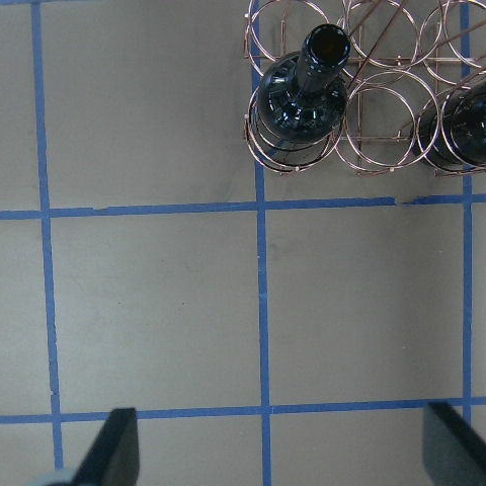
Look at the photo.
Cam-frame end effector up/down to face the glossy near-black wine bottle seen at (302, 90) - up
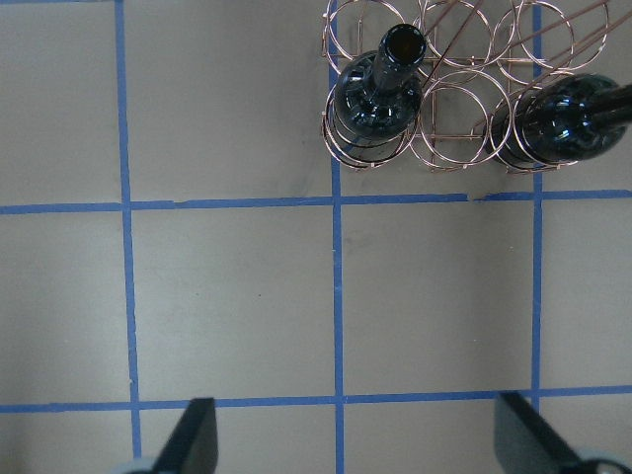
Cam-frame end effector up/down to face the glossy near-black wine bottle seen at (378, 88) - up
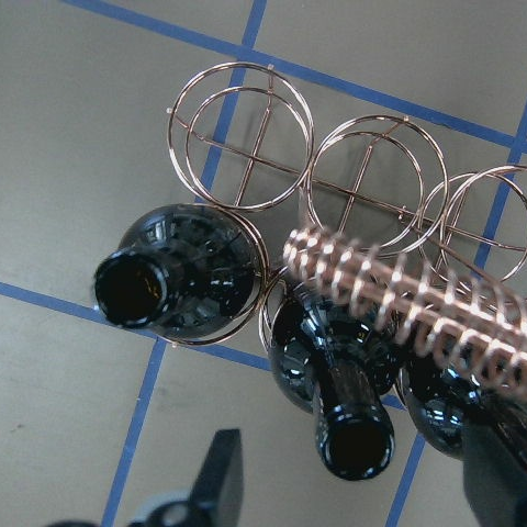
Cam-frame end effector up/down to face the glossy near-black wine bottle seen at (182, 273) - up
